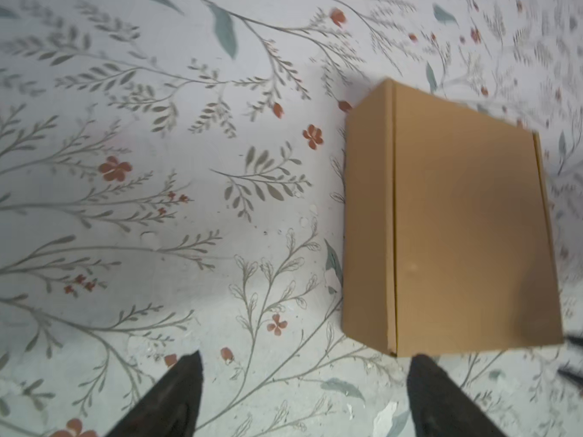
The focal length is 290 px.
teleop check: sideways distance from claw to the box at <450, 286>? 8.5 centimetres to the right, approximately.
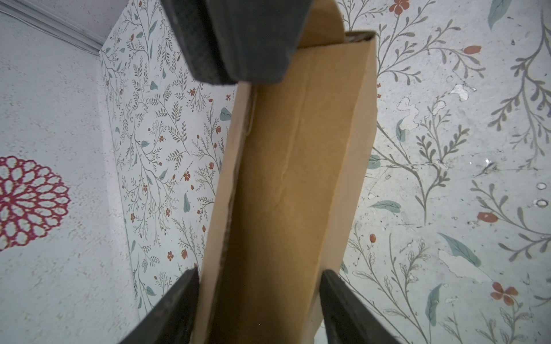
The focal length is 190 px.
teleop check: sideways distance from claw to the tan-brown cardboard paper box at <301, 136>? 1.5 centimetres to the right, approximately.
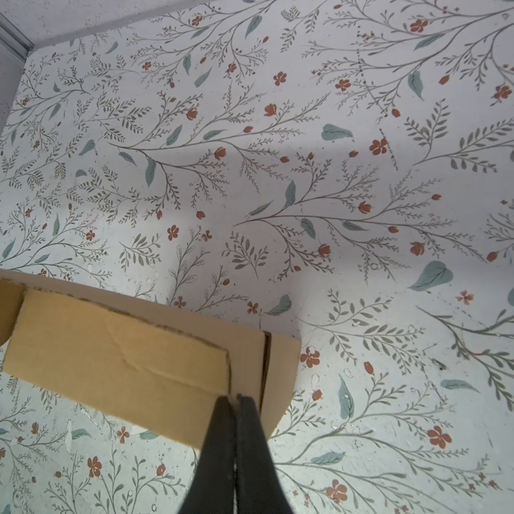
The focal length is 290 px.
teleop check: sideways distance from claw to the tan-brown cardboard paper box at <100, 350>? 6.7 centimetres to the left, approximately.
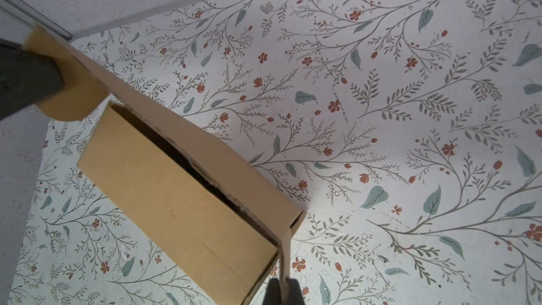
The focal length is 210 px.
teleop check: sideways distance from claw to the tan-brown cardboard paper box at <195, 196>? 5.7 centimetres to the left, approximately.
